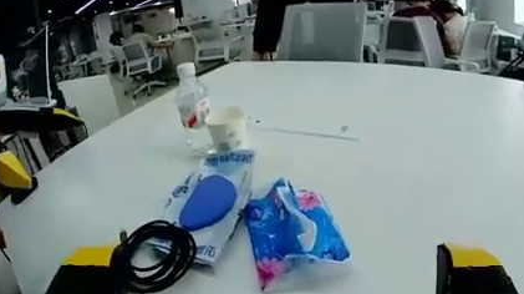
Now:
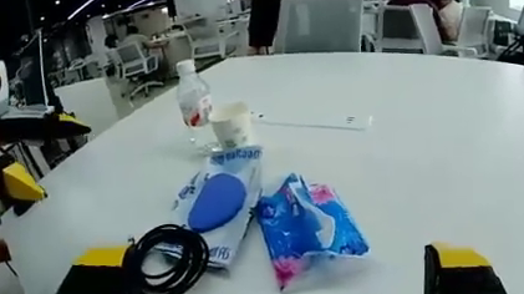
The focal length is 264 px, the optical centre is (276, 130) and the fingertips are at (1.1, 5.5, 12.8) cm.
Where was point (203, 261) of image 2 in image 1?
[190, 257]
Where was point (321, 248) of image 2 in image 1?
[302, 251]
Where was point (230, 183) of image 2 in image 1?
[222, 185]
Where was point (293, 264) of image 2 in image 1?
[275, 266]
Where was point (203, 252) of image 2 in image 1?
[191, 249]
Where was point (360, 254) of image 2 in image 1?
[340, 260]
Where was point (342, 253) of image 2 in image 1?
[324, 258]
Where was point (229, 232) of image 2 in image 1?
[217, 232]
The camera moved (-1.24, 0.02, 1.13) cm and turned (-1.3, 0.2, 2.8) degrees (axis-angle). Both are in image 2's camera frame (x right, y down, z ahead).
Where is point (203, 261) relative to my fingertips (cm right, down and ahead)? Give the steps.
Same point in image 1: (190, 257)
Lens distortion: too large to triangulate
Depth by eye: about 26.5 cm
Right of the camera: about -8.3 cm
Down from the camera: about 14.8 cm
From the fingertips = (right, down, depth) - fingertips = (-8.3, 14.8, 26.5) - (1.1, 5.5, 12.8) = (-9.4, 9.3, 13.7) cm
Between the fingers? no
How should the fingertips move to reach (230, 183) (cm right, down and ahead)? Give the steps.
Same point in image 1: (222, 185)
Lens distortion: small
Corrected for the turn = (222, 185) rotated by (1.3, -0.2, -2.8) degrees = (224, 181)
Shift in x = 224 - 230 = -6 px, too small to triangulate
Depth by eye: about 38.4 cm
Right of the camera: about -6.8 cm
Down from the camera: about 7.9 cm
From the fingertips = (right, down, depth) - fingertips = (-6.8, 7.9, 38.4) - (1.1, 5.5, 12.8) = (-7.9, 2.4, 25.6) cm
Between the fingers? no
